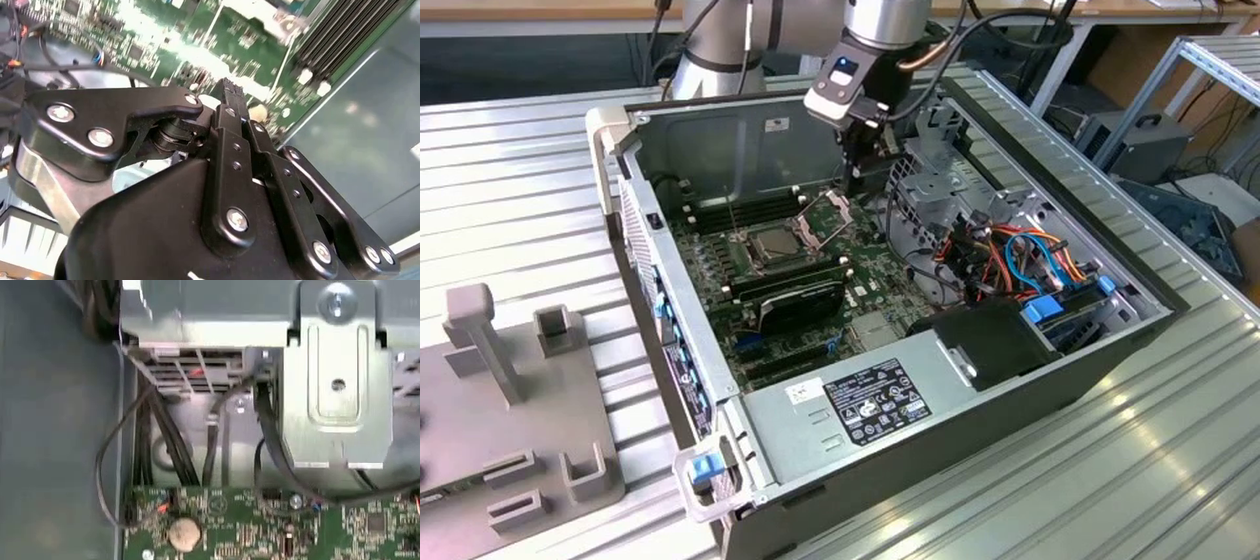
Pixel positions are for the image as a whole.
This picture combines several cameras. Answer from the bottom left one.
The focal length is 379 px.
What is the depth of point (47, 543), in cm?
15.3
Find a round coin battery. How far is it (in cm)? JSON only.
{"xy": [184, 534], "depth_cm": 23.9}
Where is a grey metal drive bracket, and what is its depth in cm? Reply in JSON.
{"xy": [337, 375], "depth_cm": 16.6}
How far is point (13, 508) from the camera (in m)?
0.129
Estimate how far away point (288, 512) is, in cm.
24.6
